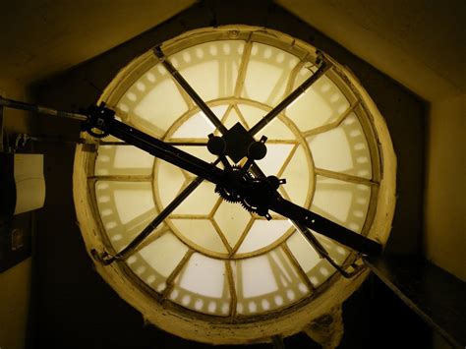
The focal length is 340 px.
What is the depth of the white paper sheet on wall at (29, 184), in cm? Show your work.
Edges: (28, 153), (29, 211)
Real span: about 30.2 cm
Apparent span = sqrt((29 - 28)^2 + (211 - 153)^2) = 58 px
Distance = focal length * real span / apparent span = 340 * 30.2 / 58 = 177.0 cm
